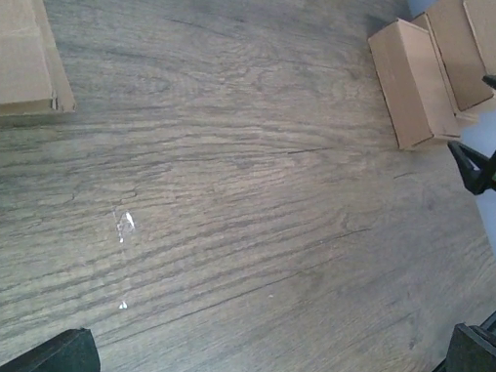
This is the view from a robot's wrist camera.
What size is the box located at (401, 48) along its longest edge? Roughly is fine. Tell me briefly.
179 mm, roughly.
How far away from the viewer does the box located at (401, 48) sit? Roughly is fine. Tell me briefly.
Estimated at 548 mm.
